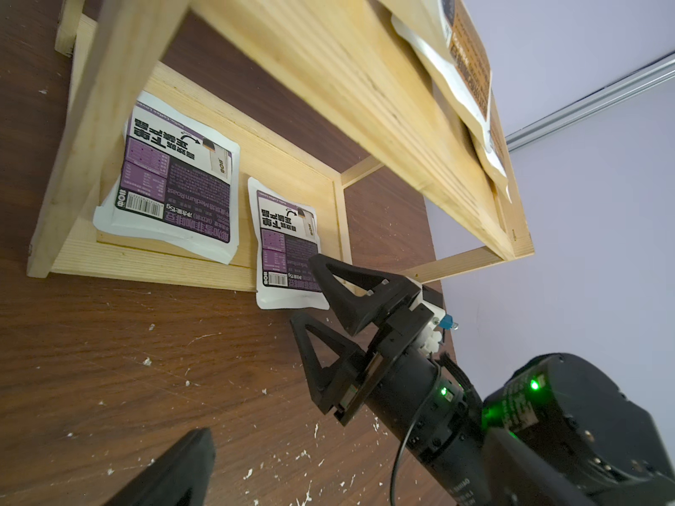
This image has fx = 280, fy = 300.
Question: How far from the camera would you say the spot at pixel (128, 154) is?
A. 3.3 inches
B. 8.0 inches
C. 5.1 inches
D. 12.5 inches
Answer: B

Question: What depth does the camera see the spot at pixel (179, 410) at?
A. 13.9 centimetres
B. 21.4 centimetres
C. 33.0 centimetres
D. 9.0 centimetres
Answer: B

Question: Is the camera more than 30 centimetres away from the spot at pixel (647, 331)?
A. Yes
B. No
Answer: A

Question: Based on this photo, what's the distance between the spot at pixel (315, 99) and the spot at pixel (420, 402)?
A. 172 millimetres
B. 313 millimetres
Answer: A

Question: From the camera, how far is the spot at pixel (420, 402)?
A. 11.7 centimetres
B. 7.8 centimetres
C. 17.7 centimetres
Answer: C

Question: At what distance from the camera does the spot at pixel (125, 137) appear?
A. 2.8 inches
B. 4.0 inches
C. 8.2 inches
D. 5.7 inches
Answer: C

